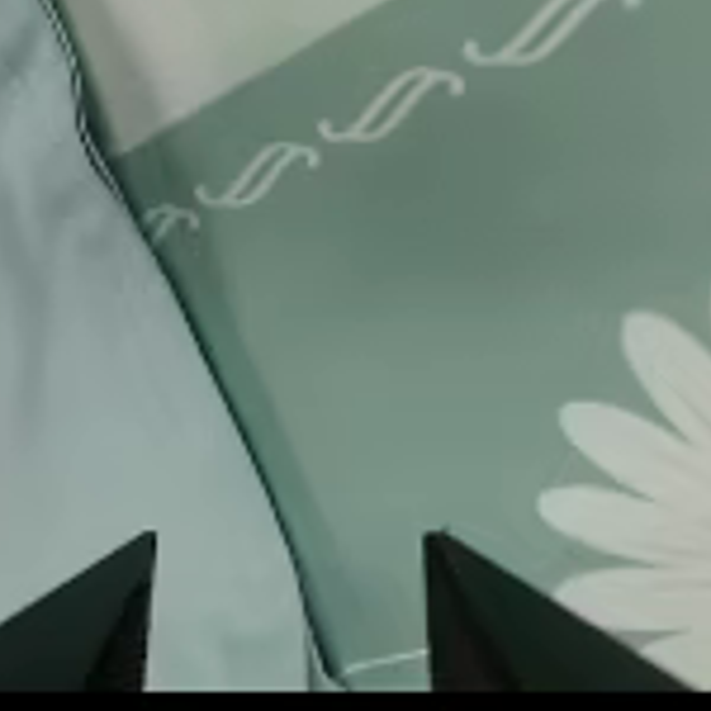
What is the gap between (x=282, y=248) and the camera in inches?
9.77

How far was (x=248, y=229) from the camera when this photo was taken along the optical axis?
0.251 m

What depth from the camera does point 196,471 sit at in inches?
10.99

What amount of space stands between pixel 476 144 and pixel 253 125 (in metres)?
0.052

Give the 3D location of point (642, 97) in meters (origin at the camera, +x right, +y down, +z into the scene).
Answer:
(0.053, -0.048, 0.204)

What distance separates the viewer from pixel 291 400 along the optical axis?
260 mm

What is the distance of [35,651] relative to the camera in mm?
138

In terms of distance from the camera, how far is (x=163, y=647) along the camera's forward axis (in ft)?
1.002

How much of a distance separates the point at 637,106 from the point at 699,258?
0.100 feet

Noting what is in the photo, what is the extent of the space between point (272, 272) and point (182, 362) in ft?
0.126

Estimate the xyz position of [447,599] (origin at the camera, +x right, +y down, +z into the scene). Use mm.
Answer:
(15, 40, 178)

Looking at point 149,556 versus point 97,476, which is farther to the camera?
point 97,476

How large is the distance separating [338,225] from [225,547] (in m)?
0.095

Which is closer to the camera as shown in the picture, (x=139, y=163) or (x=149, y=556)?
(x=149, y=556)

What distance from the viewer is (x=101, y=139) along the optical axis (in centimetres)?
26.2

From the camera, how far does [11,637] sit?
0.143 metres

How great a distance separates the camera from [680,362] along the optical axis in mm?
216

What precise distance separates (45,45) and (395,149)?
96 millimetres

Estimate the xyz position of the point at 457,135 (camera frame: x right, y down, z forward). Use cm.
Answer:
(2.1, -4.5, 22.2)

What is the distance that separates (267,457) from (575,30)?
0.123 meters

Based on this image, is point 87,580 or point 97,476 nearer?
point 87,580
